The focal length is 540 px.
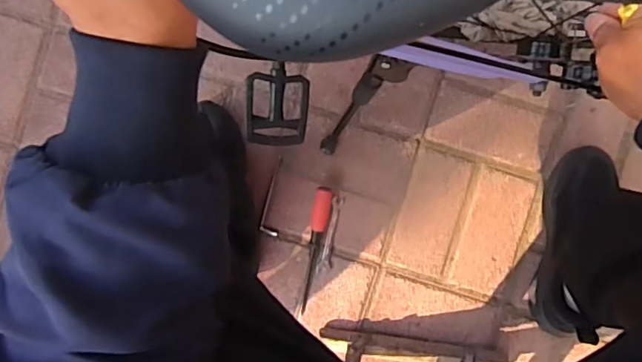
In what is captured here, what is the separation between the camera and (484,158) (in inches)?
32.80

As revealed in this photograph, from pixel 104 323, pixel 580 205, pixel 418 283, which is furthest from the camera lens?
pixel 418 283

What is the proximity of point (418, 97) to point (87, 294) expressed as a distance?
665 mm

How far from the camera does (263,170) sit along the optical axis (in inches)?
32.94

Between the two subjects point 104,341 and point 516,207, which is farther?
point 516,207

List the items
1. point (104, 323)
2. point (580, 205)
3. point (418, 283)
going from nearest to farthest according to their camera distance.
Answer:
1. point (104, 323)
2. point (580, 205)
3. point (418, 283)

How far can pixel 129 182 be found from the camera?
238mm

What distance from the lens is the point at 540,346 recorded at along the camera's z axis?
0.833m

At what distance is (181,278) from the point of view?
266 millimetres

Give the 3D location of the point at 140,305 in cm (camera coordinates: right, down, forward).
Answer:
(-8.4, 5.8, 25.2)

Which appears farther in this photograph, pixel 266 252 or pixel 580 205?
pixel 266 252

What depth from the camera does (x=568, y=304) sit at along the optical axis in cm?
74.1

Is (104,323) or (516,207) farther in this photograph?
(516,207)

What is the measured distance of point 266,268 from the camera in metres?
0.841

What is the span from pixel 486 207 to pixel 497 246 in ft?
0.206

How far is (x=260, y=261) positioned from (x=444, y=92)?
1.265 feet

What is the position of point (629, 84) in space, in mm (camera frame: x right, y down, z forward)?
(223, -70, 391)

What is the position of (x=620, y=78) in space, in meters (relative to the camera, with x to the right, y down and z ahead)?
(0.219, -0.075, 0.395)

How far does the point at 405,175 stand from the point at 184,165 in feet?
2.005

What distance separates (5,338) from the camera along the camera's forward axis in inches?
10.14

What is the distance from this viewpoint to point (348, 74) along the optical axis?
83.0 cm

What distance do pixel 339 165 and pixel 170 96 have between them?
599 mm

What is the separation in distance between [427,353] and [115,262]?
0.665m
